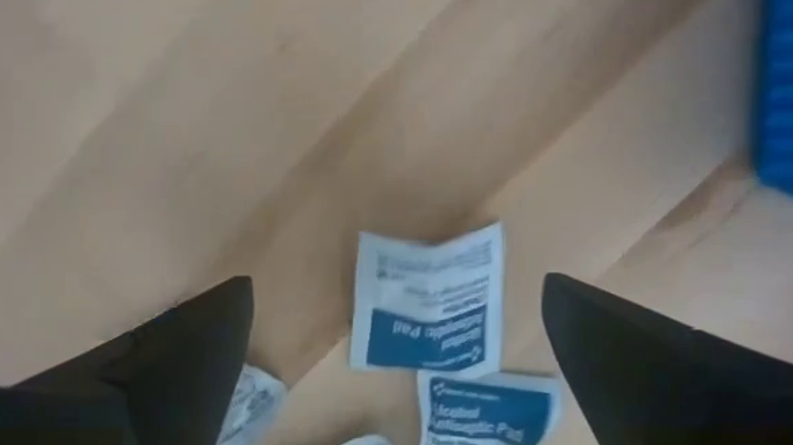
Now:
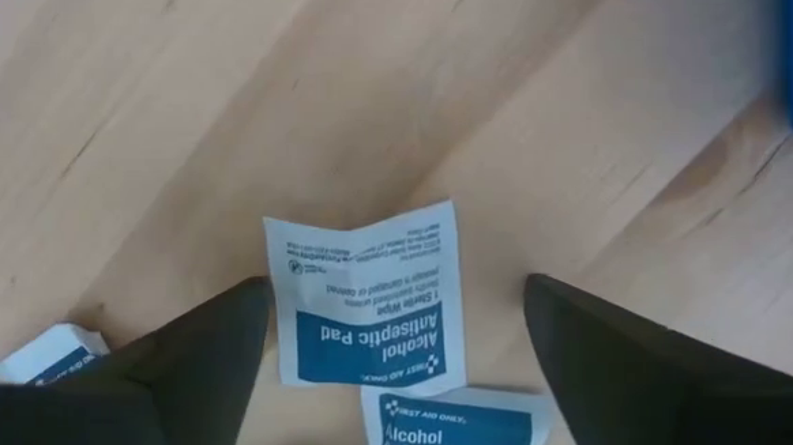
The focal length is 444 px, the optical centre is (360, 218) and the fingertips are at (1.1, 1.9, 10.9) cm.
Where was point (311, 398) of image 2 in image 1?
[376, 380]
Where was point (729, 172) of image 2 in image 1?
[711, 208]
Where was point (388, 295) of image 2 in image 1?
[452, 297]
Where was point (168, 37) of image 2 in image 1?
[280, 75]
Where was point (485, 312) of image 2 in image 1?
[519, 312]
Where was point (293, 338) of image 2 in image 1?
[367, 331]
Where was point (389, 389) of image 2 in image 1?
[439, 373]
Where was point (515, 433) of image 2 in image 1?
[536, 409]
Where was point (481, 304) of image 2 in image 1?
[516, 305]
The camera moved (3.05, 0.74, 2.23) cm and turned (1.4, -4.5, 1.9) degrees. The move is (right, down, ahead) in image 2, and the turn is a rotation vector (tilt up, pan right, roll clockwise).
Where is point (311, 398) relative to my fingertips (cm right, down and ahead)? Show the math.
Same point in image 1: (376, 380)
Lens distortion: small
With the camera's turn undone = (376, 380) rotated by (-1.4, 4.5, -1.9) degrees = (417, 392)
Shift in x = 417 − 311 = 106 px
Pixels from centre = 417 − 360 = 57 px
Depth = (focal length × move right − pixels from centre × move ahead) / shift = (444 × 3.05 − 57 × 2.23) / 106 = (1354.2 − 127.11) / 106 = 1227.09 / 106 = 11.6 cm
Right of the camera = (x − centre x) × depth / focal length = (311 − 360) × 11.6 / 444 = -1.3 cm
Down from the camera = (y − centre y) × depth / focal length = (398 − 218) × 11.6 / 444 = 4.7 cm
Offset = (right, down, depth) − fingertips = (-1.3, 4.7, 11.6) − (1.1, 1.9, 10.9) = (-2.4, 2.8, 0.7) cm
Would the fingertips close on that exact spot? no
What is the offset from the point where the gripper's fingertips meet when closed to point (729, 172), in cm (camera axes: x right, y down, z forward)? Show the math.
Same point in image 1: (711, 208)
Lens distortion: small
With the camera's turn undone = (711, 208) rotated by (-1.4, 4.5, -1.9) degrees = (771, 205)
Shift in x = 771 − 729 = 42 px
Pixels from centre = 771 − 360 = 411 px
Depth = (focal length × move right − pixels from centre × move ahead) / shift = (444 × 3.05 − 411 × 2.23) / 42 = (1354.2 − 916.53) / 42 = 437.67 / 42 = 10.4 cm
Right of the camera = (x − centre x) × depth / focal length = (729 − 360) × 10.4 / 444 = 8.6 cm
Down from the camera = (y − centre y) × depth / focal length = (172 − 218) × 10.4 / 444 = -1.1 cm
Offset = (right, down, depth) − fingertips = (8.6, -1.1, 10.4) − (1.1, 1.9, 10.9) = (7.5, -3.0, -0.5) cm
Would the fingertips close on that exact spot? no
